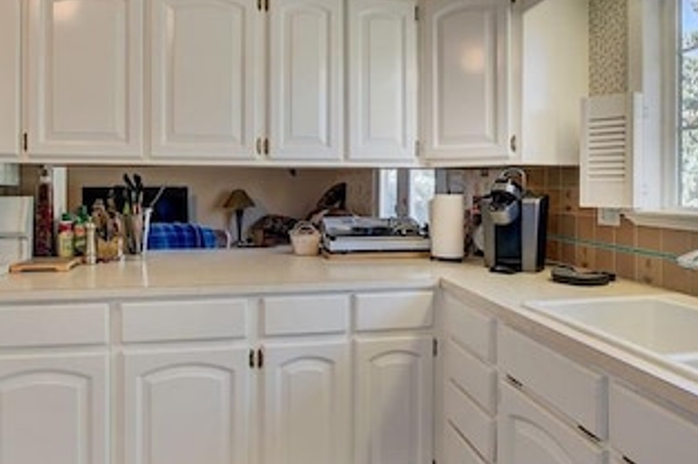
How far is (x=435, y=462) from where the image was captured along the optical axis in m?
2.28

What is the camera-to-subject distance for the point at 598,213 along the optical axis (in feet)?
7.08

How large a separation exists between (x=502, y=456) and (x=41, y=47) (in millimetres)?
2170

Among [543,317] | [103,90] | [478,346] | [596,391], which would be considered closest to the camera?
[596,391]

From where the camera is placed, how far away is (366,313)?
2.17 m

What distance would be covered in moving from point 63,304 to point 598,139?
1896 mm

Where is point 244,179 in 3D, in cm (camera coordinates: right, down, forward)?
(-61, -33, 356)

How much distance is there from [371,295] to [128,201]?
50.0 inches

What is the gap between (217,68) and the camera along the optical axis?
240 cm

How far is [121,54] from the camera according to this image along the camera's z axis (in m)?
2.33

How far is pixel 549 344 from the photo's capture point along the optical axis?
4.85 ft

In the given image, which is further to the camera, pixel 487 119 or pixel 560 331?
pixel 487 119

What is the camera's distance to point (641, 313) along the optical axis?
1.77m

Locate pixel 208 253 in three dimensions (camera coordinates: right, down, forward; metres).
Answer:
(-0.66, 0.08, 2.88)

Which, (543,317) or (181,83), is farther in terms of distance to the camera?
(181,83)

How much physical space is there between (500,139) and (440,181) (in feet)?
2.00

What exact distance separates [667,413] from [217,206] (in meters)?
2.82

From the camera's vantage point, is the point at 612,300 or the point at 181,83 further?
the point at 181,83

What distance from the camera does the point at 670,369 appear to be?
1.13m

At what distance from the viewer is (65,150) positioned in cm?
233

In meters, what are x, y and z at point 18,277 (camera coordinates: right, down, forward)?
(-1.15, 0.14, 2.16)

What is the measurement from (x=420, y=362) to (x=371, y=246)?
0.63 m

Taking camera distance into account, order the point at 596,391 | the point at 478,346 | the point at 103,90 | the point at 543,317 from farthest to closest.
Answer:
the point at 103,90 → the point at 478,346 → the point at 543,317 → the point at 596,391
